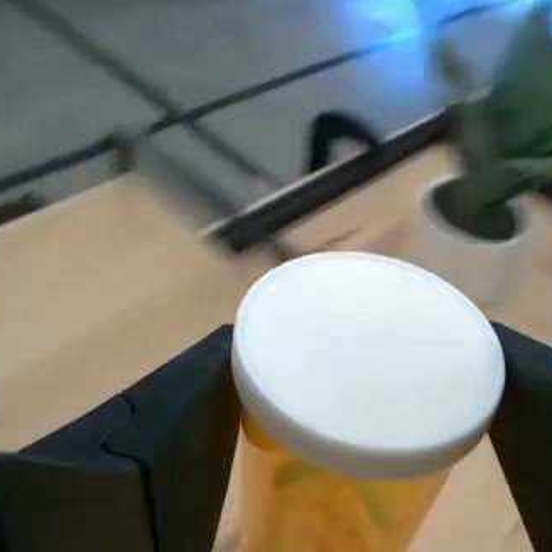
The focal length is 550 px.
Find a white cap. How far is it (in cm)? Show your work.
Pixel: (367, 360)
Endpoints: (235, 332), (498, 398)
Apparent size = √((498 - 235)² + (398 - 332)²) = 271 px
True size ≈ 4.2 cm
Depth = focal length × true size / apparent size = 550 × 4.2 / 271 = 8.5 cm
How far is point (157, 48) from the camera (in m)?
2.583
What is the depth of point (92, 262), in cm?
26.8
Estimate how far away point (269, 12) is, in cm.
301.0
